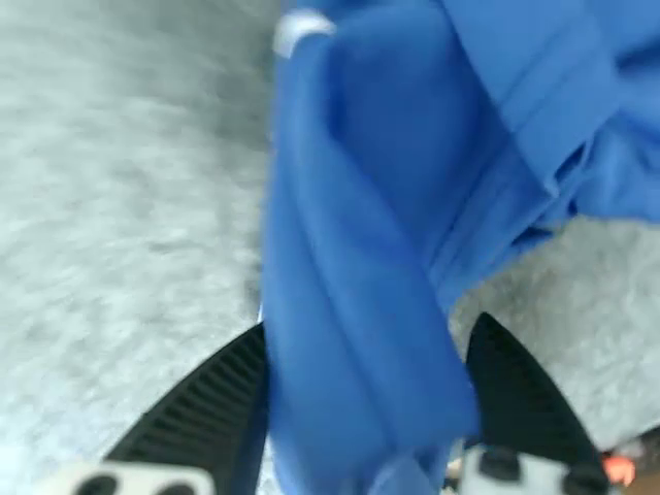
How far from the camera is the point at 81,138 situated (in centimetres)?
13.0

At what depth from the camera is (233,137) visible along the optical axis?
0.442 ft

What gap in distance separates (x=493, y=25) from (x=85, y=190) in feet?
0.404

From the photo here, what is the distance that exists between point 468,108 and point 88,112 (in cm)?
10.4

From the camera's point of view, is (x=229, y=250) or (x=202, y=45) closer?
(x=202, y=45)

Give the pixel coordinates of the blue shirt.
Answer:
(360, 257)

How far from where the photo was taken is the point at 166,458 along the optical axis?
0.080 metres

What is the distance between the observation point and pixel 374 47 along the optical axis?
4.46 inches

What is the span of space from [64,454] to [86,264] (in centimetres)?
10.4

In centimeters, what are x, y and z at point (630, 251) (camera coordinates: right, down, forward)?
(11.5, 0.1, 17.7)

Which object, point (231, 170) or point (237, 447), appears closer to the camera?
point (237, 447)

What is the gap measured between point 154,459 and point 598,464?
7.5cm

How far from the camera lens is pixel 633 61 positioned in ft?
0.436

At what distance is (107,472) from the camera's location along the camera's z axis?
2.90 inches

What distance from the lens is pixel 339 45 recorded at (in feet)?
0.365

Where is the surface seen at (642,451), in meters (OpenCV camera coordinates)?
(0.160, 0.102, 0.236)

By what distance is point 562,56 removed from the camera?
12.7 centimetres

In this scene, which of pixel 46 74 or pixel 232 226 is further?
pixel 232 226
